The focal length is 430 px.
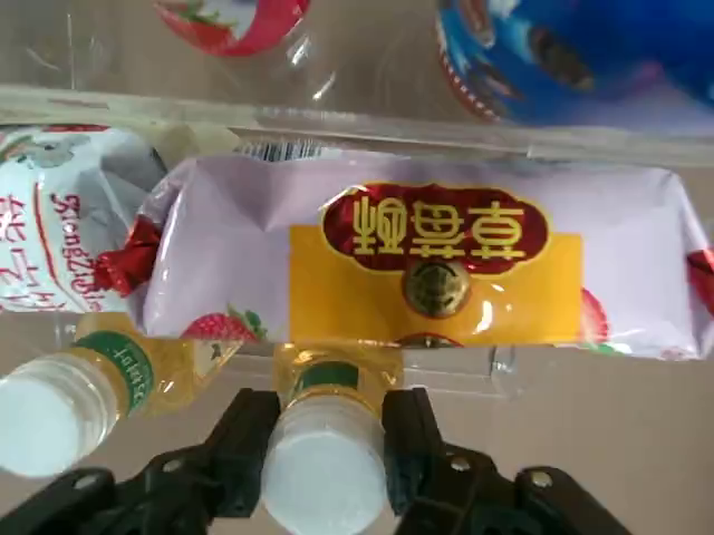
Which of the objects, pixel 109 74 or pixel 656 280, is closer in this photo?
pixel 656 280

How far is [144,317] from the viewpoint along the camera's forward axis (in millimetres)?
122

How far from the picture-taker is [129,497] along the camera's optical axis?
0.091 metres

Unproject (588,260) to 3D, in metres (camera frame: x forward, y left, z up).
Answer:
(0.118, -0.063, 0.003)

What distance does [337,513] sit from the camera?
116 millimetres

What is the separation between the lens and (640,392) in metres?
0.312

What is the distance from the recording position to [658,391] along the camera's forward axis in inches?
12.26

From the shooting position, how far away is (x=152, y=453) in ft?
1.090

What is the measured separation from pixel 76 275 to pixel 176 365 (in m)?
0.091

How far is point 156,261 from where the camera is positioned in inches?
4.81

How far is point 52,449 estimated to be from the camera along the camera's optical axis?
0.149 metres

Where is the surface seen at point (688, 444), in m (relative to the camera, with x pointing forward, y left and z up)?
(0.319, -0.245, -0.129)

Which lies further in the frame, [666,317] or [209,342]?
[209,342]

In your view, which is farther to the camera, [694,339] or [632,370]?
[632,370]

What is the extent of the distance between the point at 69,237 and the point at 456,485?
4.90 inches

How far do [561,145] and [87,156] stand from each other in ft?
0.469

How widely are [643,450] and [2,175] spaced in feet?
1.334

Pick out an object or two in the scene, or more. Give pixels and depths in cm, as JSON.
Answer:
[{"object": "juice bottle", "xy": [325, 466], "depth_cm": 11.3}]
